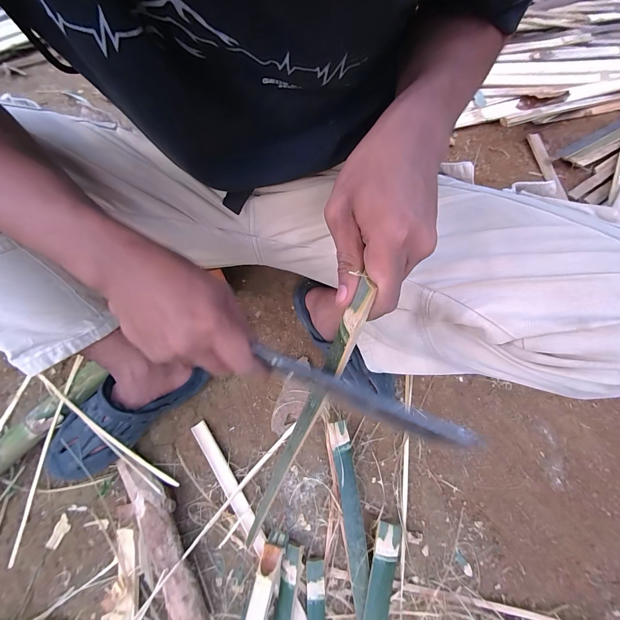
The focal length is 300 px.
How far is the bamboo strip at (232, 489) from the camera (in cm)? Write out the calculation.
Edge pixels: (197, 423), (262, 552)
Physical size: about 24.2 cm
Size in the image = sqrt((262 - 197)^2 + (552 - 423)^2) = 144 px
Depth = focal length * physical size / size in the image = 300 * 24.2 / 144 = 50.4 cm
